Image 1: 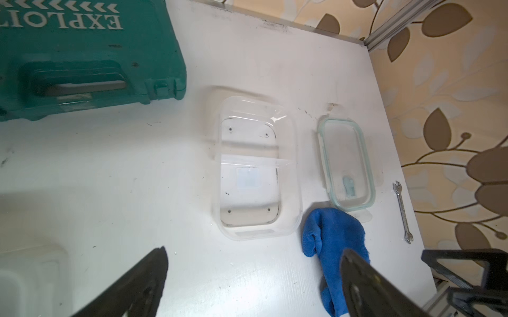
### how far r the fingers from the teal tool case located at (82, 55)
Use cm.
27.6

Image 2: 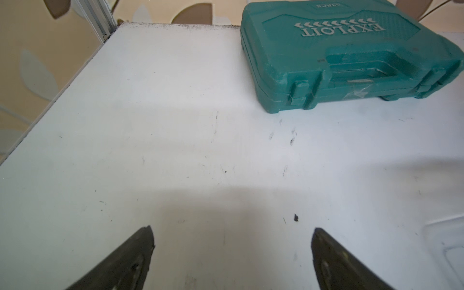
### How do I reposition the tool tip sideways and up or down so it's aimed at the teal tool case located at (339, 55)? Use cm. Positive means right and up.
13.0, 9.1

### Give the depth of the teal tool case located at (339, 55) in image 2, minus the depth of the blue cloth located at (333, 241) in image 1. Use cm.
-12.4

